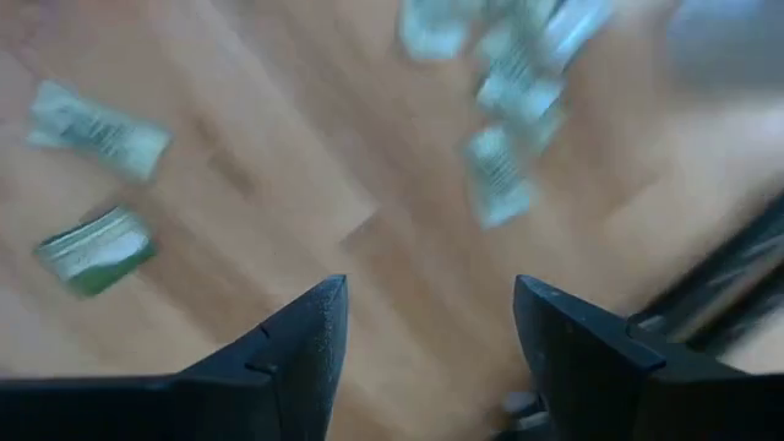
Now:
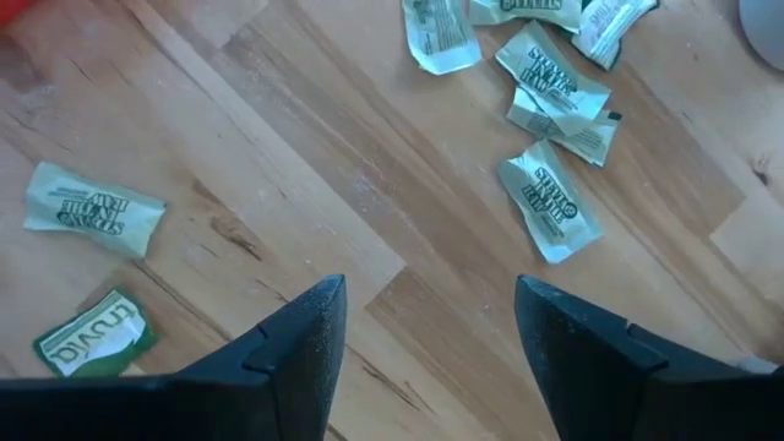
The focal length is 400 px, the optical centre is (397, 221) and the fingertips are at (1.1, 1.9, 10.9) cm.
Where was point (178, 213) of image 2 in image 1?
[181, 146]
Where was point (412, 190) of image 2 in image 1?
[388, 149]
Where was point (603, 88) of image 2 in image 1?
[553, 89]
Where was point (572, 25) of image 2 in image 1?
[539, 30]
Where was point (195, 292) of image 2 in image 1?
[193, 215]
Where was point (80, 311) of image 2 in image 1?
[83, 222]
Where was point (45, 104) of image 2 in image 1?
[48, 23]
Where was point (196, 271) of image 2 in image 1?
[195, 198]
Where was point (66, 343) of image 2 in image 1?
[69, 249]
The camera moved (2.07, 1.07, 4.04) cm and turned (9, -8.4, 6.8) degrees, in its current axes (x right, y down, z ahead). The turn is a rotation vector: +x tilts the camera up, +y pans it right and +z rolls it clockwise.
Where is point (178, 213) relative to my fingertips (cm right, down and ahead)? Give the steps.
Match in image 1: (181, 146)
Lens distortion: small
Without the rotation = (181, 146) rotated by (-9, 8.4, -6.8) degrees = (251, 233)
Disparity in x = 251 - 178 = 73 px
Pixels from centre = 251 - 397 = -146 px
Depth = (focal length · move right - pixels from centre · move ahead) / disparity = (400 · 2.07 - (-146) · 4.04) / 73 = (828 - (-589.84)) / 73 = 1417.84 / 73 = 19.4 cm
Right of the camera = (x - centre x) · depth / focal length = (178 - 397) · 19.4 / 400 = -10.6 cm
Down from the camera = (y - centre y) · depth / focal length = (213 - 221) · 19.4 / 400 = -0.4 cm
Offset = (right, down, depth) - fingertips = (-10.6, -0.4, 19.4) - (1.1, 1.9, 10.9) = (-11.7, -2.3, 8.5) cm
Would the fingertips close on that exact spot? no
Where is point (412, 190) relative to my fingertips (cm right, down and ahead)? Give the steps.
Match in image 1: (388, 149)
Lens distortion: small
Without the rotation = (388, 149) rotated by (-9, 8.4, -6.8) degrees = (442, 210)
Disparity in x = 442 - 412 = 30 px
Pixels from centre = 442 - 397 = 45 px
Depth = (focal length · move right - pixels from centre · move ahead) / disparity = (400 · 2.07 - 45 · 4.04) / 30 = (828 - 181.8) / 30 = 646.2 / 30 = 21.5 cm
Right of the camera = (x - centre x) · depth / focal length = (412 - 397) · 21.5 / 400 = 0.8 cm
Down from the camera = (y - centre y) · depth / focal length = (190 - 221) · 21.5 / 400 = -1.7 cm
Offset = (right, down, depth) - fingertips = (0.8, -1.7, 21.5) - (1.1, 1.9, 10.9) = (-0.3, -3.6, 10.6) cm
Would the fingertips close on that exact spot? no
